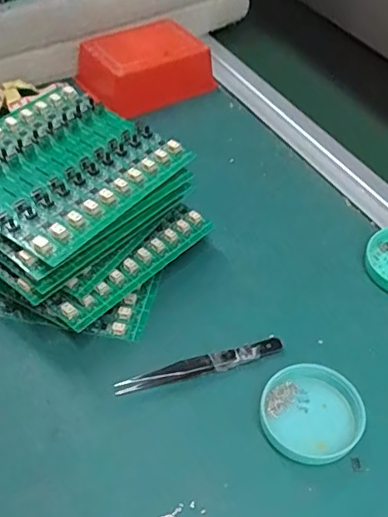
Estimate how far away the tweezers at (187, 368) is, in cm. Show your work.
Opposite edges: (114, 389), (283, 344)
Actual size parallel to the image plane ≈ 11.7 cm
Size in pixels = sqrt((283 - 114)^2 + (389 - 344)^2) = 175 px
Focal length ≈ 510 px
Depth = focal length * actual size / size in pixels = 510 * 11.7 / 175 = 34.1 cm
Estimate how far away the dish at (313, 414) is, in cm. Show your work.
Opposite edges: (259, 414), (366, 414)
Actual size parallel to the image plane ≈ 6.9 cm
Size in pixels = 366 - 259 = 107 px
Depth = focal length * actual size / size in pixels = 510 * 6.9 / 107 = 32.9 cm
